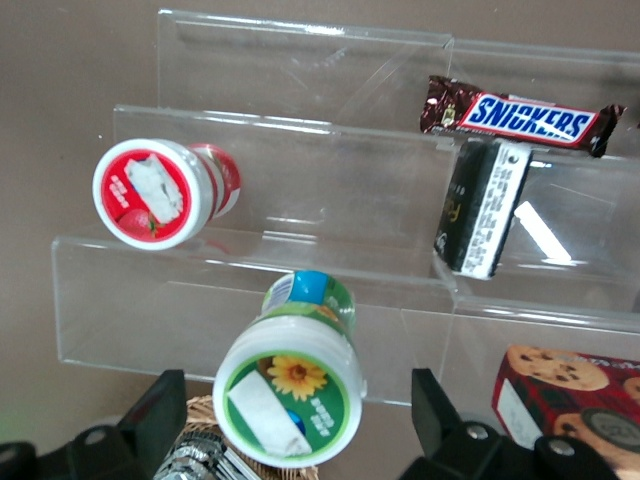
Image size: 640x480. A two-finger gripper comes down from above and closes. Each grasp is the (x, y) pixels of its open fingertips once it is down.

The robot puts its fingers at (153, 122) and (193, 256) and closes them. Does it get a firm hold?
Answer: Yes

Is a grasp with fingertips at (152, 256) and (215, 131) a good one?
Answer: Yes

